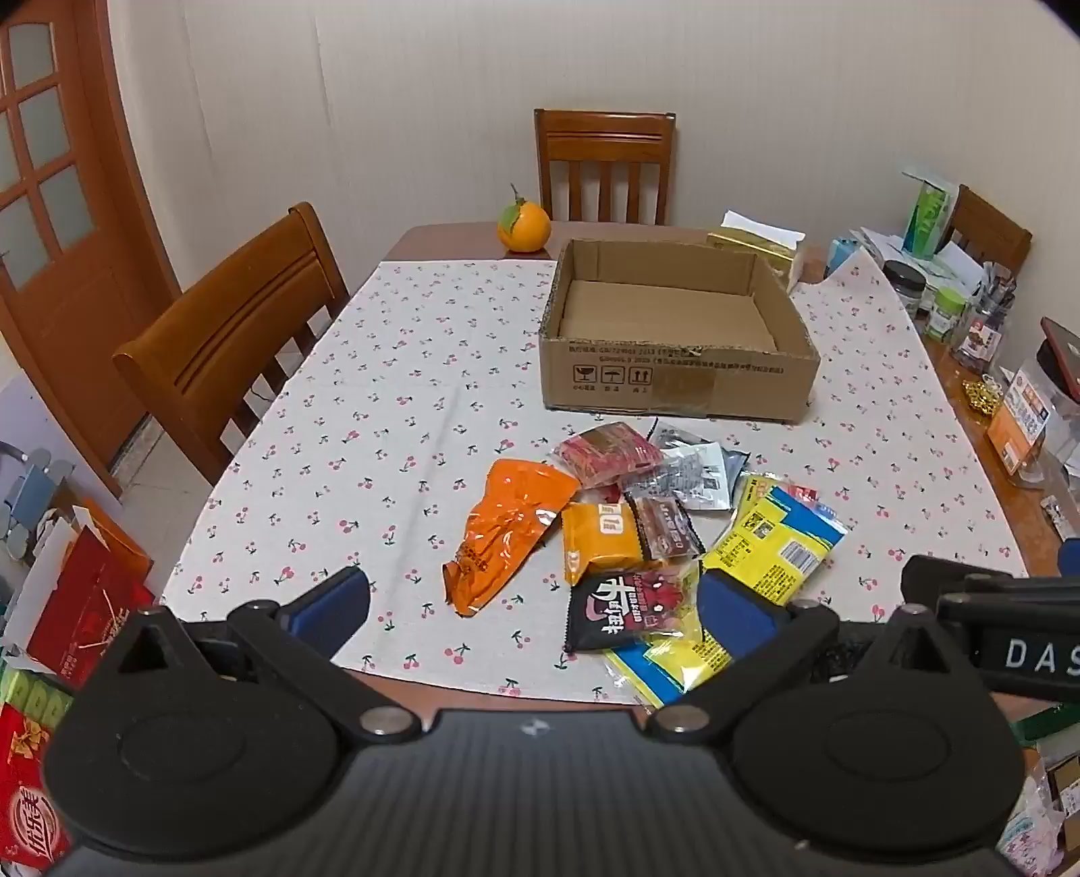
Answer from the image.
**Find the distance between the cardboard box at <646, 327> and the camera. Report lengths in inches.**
21.3 in

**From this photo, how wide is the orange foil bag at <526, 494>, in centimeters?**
5.3 cm

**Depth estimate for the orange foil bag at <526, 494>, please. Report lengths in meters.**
0.374 m

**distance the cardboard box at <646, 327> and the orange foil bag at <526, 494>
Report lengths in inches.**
10.7 in

